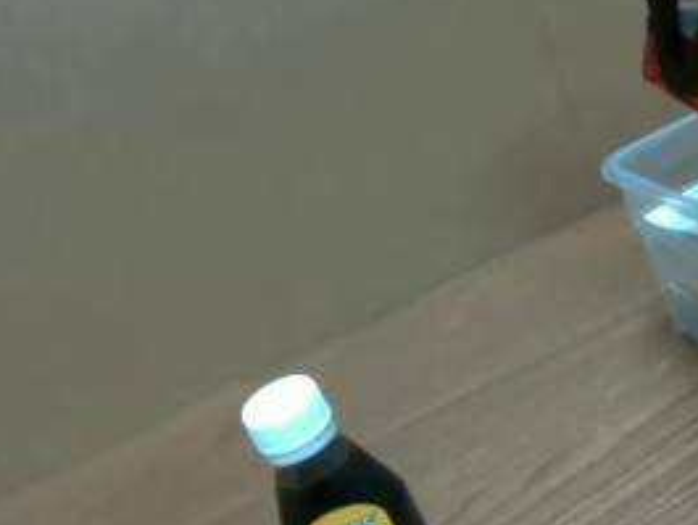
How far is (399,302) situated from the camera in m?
0.630

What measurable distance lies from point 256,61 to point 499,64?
15.9 centimetres

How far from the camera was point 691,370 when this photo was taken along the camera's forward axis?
0.401 meters

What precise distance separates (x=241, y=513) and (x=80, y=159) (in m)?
0.245

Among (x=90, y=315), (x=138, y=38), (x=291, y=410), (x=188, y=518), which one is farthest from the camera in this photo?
(x=90, y=315)

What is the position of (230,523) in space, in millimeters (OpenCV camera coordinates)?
(-63, 142, 472)

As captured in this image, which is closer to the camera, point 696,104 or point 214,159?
point 696,104

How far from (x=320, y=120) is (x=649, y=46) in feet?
0.939

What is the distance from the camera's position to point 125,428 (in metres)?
0.631

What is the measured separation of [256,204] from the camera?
23.41 inches

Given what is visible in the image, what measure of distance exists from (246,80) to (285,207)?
85mm

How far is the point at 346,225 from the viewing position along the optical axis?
0.607 meters

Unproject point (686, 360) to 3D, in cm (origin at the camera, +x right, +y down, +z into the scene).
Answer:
(17.0, 4.8, 41.0)

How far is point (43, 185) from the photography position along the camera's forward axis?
1.883ft

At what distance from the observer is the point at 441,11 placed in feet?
1.872

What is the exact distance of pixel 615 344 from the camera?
45.5 centimetres

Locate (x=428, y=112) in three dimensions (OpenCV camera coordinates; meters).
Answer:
(0.055, -0.101, 0.590)

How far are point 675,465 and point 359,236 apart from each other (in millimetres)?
312

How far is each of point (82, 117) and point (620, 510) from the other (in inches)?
15.78

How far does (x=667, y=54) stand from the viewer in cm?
31.8

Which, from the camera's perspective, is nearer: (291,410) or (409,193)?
(291,410)

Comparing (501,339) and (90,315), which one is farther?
(90,315)

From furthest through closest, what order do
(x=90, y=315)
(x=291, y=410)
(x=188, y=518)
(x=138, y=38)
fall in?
(x=90, y=315) → (x=138, y=38) → (x=188, y=518) → (x=291, y=410)
